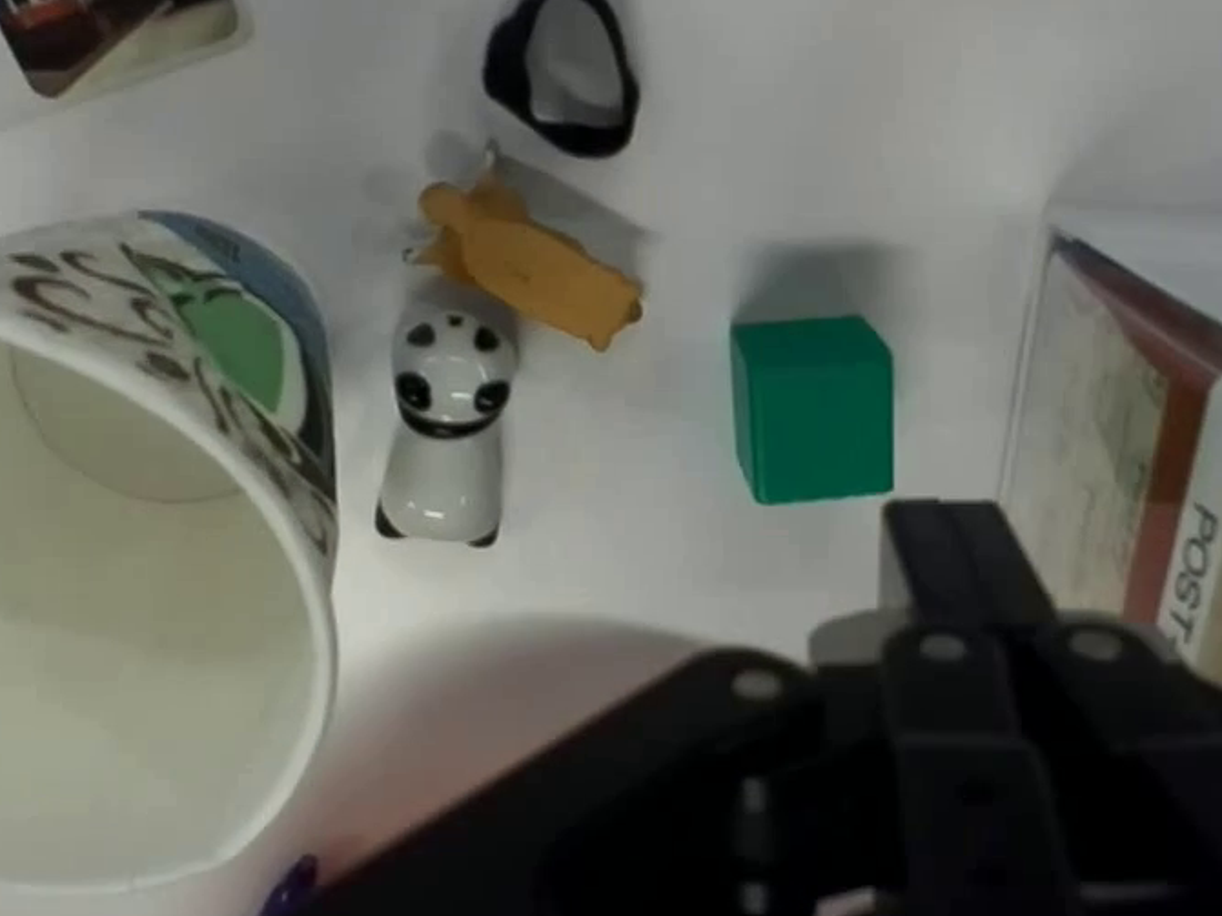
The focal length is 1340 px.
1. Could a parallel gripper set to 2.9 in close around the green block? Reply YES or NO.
YES.
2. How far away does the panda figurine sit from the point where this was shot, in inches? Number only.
10.5
